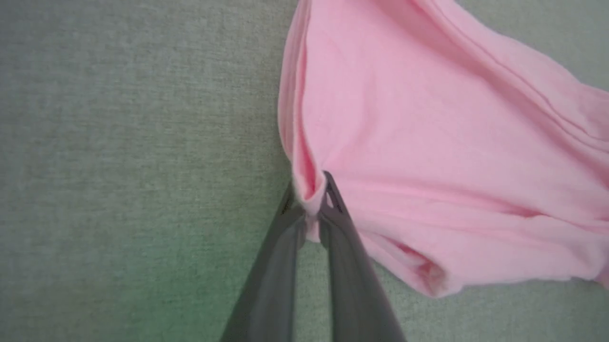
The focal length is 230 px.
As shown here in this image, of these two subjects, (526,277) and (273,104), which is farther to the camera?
(526,277)

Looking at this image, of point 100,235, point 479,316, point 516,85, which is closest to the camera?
point 100,235

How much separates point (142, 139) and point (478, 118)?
187mm

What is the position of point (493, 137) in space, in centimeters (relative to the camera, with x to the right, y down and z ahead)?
(12.3, -1.7, 15.1)

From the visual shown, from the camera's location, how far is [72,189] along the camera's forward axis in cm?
8.3

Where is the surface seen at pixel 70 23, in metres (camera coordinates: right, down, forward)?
(-0.092, -0.055, 0.087)

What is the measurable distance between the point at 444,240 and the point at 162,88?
6.20 inches

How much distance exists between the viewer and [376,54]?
5.26 inches

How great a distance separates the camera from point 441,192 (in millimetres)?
134

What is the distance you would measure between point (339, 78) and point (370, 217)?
0.07m

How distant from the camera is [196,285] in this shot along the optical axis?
0.304 ft

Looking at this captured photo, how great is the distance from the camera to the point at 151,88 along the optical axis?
0.09 metres

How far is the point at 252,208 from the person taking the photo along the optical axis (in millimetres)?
101

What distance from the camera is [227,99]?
4.04 inches

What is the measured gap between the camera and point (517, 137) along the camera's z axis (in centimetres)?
15.6

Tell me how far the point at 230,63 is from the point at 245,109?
2.2 cm

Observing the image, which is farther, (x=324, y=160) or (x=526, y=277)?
(x=526, y=277)

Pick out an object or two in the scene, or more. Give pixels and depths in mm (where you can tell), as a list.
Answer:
- garment (428, 157): 132 mm
- cloth (309, 200)
